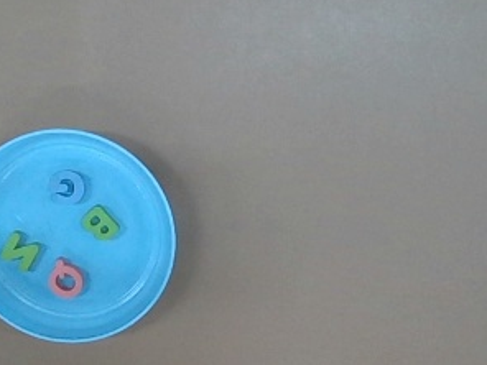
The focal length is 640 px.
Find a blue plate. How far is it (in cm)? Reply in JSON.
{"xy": [64, 219], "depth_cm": 58.9}
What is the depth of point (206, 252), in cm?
59.6
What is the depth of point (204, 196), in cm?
58.3
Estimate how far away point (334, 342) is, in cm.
61.4
